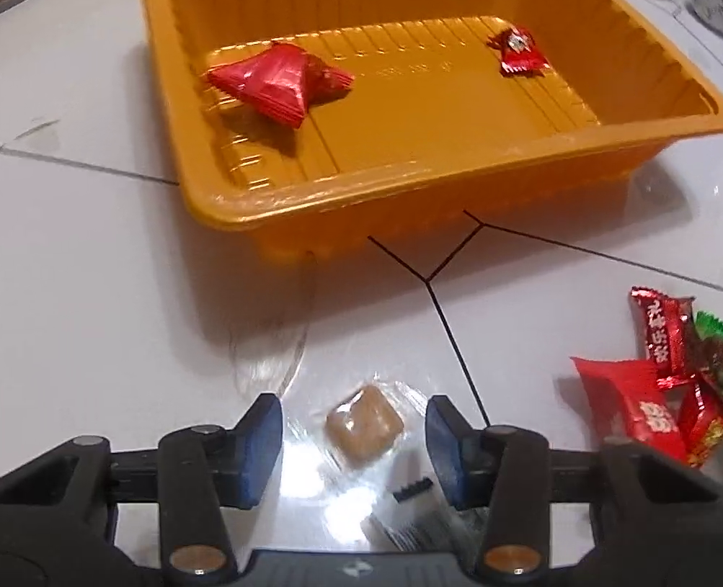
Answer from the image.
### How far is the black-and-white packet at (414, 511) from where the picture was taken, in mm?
~159mm

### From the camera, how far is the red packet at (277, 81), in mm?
~236mm

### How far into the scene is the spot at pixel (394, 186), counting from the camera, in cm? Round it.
~16cm

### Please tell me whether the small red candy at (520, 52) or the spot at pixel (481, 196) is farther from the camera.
The small red candy at (520, 52)

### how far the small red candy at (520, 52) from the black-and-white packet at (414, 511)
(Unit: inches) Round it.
~11in

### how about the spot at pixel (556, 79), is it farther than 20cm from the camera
Yes

